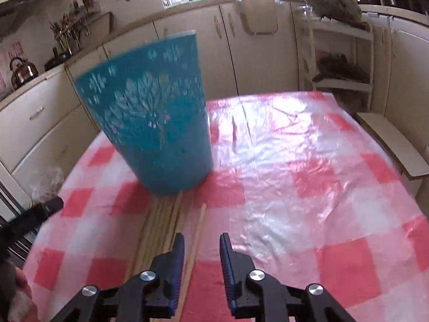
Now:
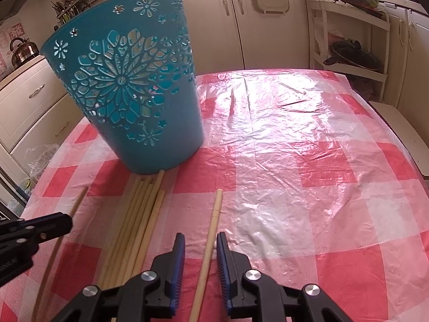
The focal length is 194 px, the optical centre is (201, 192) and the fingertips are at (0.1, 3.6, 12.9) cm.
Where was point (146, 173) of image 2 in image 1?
[165, 194]
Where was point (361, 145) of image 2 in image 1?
[346, 159]
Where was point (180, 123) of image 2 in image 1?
[195, 150]
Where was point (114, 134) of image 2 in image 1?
[138, 161]
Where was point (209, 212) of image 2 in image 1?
[224, 223]
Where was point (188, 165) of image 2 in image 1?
[203, 186]
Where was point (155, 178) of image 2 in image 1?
[174, 198]
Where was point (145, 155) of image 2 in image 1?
[165, 178]
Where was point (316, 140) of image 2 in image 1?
[308, 158]
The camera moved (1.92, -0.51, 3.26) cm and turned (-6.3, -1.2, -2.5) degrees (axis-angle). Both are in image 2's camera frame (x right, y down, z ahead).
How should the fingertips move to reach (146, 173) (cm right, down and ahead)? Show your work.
In image 1: (165, 194)
Lens distortion: too large to triangulate
Depth by eye ~ 18.7 cm
Right of the camera ~ -5.5 cm
Down from the camera ~ -1.9 cm
From the fingertips = (right, down, depth) - fingertips = (-5.5, -1.9, 18.7) - (0.1, 3.6, 12.9) = (-5.6, -5.5, 5.8) cm
Between the fingers? no
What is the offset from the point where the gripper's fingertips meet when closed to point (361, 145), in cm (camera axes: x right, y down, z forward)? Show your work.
In image 1: (346, 159)
Lens distortion: too large to triangulate
Depth by eye ~ 14.7 cm
Right of the camera ~ 16.8 cm
Down from the camera ~ -4.9 cm
From the fingertips = (right, down, depth) - fingertips = (16.8, -4.9, 14.7) - (0.1, 3.6, 12.9) = (16.7, -8.5, 1.8) cm
Between the fingers? no
